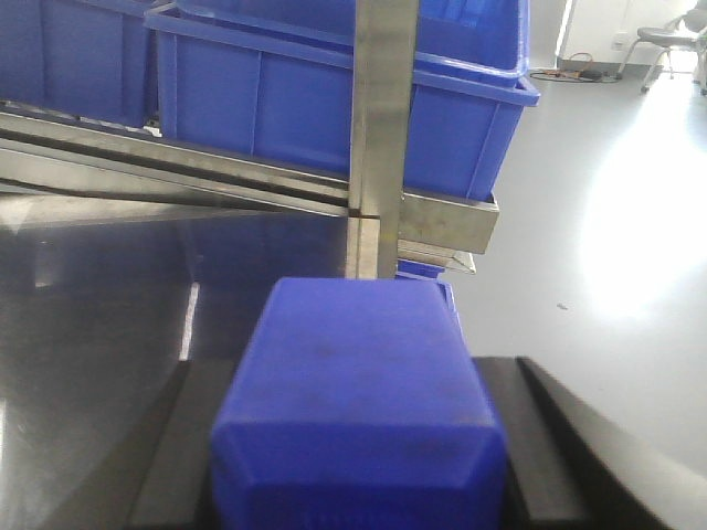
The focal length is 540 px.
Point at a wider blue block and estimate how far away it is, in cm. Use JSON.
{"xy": [357, 422], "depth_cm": 7.2}
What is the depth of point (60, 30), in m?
0.69
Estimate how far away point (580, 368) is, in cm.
147.7
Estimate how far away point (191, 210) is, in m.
0.66
